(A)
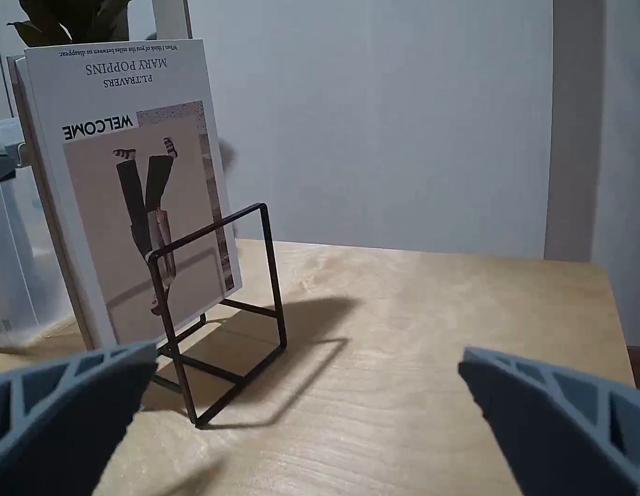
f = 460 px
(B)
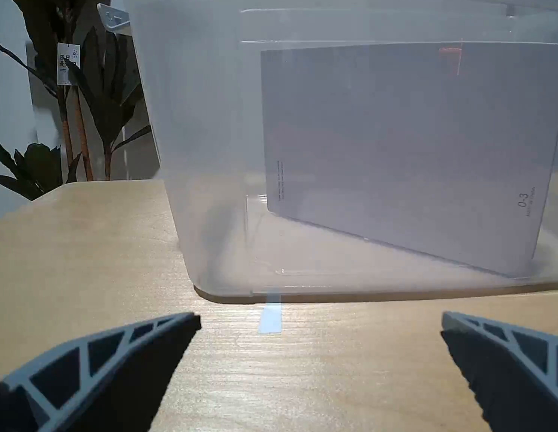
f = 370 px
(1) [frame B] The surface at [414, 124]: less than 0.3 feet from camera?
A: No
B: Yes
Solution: A
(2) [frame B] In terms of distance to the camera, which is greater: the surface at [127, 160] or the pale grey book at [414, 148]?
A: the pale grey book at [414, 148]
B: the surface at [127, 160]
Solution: B
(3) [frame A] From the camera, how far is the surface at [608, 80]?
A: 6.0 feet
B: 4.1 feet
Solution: B
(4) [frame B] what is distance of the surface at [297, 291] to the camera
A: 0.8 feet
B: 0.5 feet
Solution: A
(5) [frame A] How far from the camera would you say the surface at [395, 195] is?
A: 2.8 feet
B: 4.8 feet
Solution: B
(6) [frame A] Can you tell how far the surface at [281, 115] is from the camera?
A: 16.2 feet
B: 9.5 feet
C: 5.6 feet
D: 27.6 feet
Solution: C
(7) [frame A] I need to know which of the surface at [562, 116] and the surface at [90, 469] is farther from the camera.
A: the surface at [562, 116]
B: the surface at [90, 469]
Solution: A
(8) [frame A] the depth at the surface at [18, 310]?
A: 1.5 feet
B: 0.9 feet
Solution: A
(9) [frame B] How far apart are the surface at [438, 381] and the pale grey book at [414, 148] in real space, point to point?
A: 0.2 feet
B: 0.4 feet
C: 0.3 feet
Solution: B
